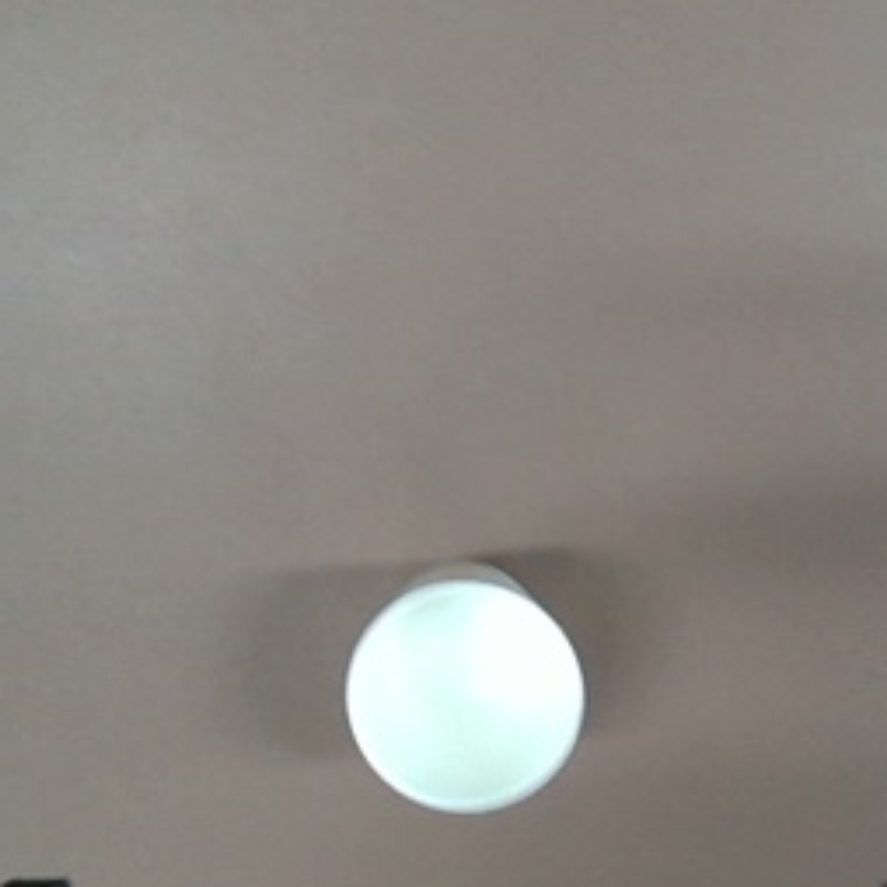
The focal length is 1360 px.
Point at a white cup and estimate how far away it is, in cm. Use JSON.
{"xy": [466, 693], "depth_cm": 44.6}
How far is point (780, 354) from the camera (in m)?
0.525
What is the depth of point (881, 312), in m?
0.526
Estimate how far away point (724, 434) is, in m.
0.527
